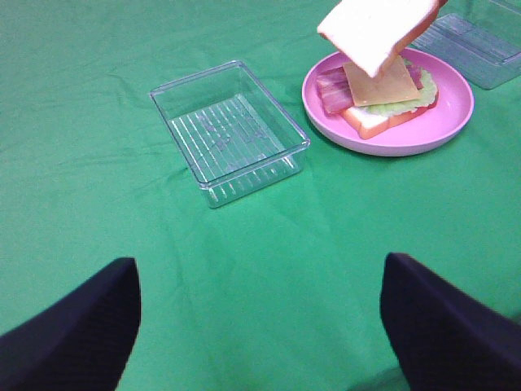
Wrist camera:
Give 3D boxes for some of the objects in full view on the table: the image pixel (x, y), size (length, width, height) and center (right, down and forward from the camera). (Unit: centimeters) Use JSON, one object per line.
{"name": "clear plastic container", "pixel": [236, 141], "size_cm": [19.1, 13.2, 5.0], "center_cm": [-4.1, -8.4, 49.4]}

